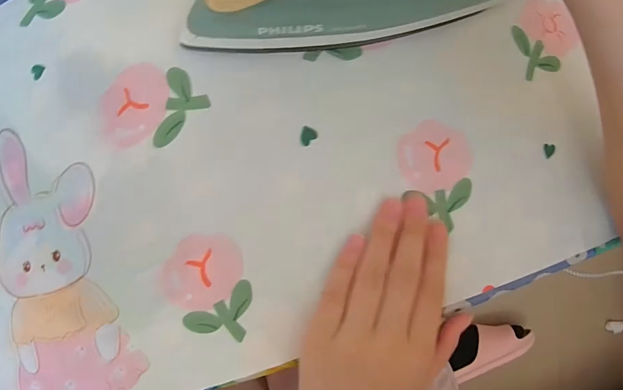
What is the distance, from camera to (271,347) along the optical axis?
22.9 cm

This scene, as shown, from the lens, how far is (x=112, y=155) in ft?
0.715

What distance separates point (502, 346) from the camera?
0.680 m

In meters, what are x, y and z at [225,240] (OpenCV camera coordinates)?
(-0.047, 0.024, 0.226)

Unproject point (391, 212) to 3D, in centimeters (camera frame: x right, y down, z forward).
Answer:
(4.4, 0.9, 23.1)

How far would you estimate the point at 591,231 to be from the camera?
0.798ft

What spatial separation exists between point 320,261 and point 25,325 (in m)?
0.188

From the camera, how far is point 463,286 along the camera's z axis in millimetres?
239

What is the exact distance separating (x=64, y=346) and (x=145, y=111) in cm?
14.7

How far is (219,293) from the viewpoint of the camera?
0.739ft

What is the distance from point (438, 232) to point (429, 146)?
0.165ft

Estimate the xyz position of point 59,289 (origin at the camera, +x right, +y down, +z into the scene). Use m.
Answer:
(-0.150, 0.051, 0.212)

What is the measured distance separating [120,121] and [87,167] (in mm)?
32

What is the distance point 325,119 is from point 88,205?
143 millimetres

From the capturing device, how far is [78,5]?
8.39 inches

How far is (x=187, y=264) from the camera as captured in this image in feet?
0.734

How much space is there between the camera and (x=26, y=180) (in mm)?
210
